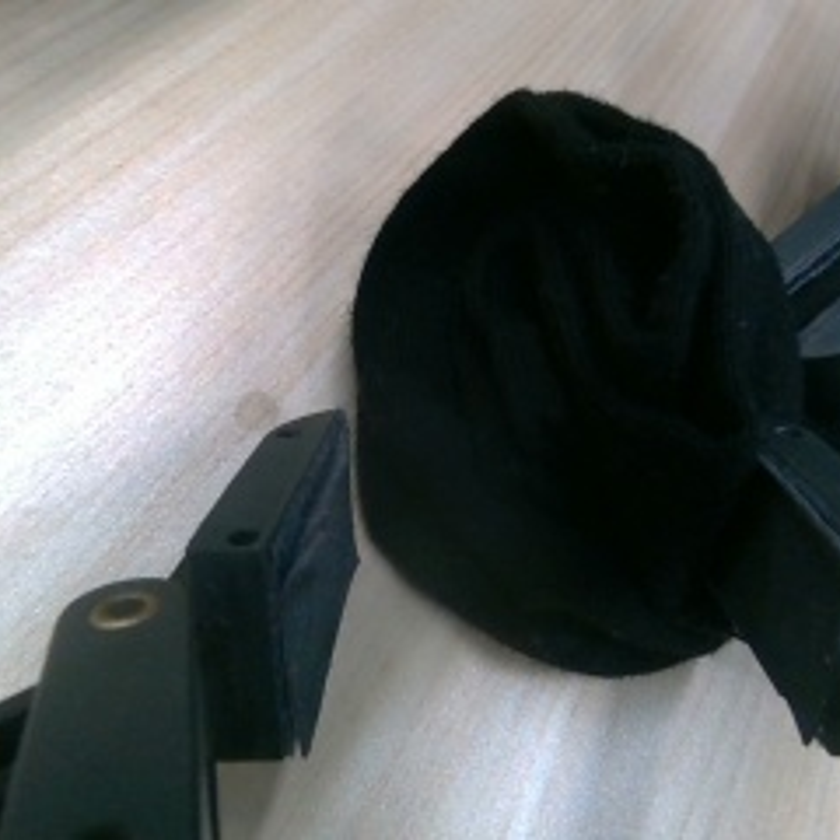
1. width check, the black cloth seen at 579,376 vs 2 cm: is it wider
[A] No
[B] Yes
[B]
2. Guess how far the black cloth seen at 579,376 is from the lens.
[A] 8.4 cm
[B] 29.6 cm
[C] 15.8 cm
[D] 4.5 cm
[A]
